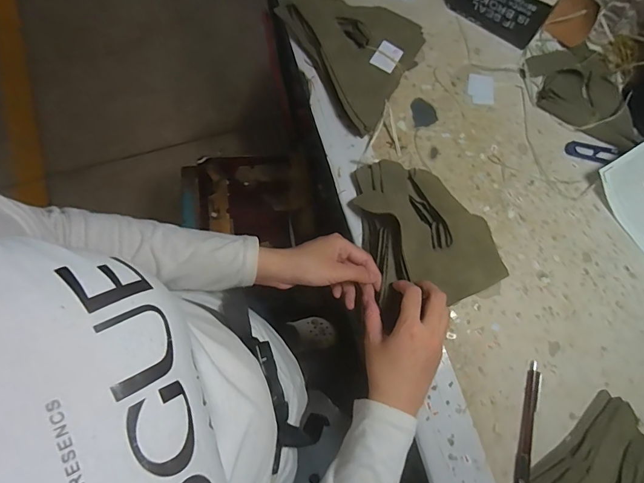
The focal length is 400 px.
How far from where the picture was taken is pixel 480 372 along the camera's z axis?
470 mm

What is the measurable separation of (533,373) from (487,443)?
9.8 centimetres

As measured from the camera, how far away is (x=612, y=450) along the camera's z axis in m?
0.435

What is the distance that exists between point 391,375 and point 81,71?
1.828 m

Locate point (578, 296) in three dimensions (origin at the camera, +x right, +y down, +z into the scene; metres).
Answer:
(0.322, 0.069, 0.489)

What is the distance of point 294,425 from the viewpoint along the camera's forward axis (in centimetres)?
37.5

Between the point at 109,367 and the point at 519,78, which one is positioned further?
the point at 519,78

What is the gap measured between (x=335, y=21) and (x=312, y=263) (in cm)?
34.0

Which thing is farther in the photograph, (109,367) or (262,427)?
(262,427)

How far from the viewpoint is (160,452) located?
7.20 inches

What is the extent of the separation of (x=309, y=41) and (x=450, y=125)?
22.4cm

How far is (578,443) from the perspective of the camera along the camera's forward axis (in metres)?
0.441

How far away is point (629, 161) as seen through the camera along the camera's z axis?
484 mm

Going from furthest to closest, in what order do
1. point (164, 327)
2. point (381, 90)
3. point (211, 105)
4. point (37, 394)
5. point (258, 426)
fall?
point (211, 105) → point (381, 90) → point (258, 426) → point (164, 327) → point (37, 394)

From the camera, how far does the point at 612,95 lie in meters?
0.534

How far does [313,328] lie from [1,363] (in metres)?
1.159

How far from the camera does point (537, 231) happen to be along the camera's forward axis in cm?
50.8

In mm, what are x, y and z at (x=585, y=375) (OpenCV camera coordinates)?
(317, 161, 468)

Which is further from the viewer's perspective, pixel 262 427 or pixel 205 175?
pixel 205 175

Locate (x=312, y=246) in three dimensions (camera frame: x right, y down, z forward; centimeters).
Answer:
(-1.0, 0.5, 42.3)

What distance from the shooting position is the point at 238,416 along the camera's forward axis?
0.288 metres

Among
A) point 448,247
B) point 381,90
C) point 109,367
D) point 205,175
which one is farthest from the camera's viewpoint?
point 205,175

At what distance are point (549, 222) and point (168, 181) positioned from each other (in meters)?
1.394
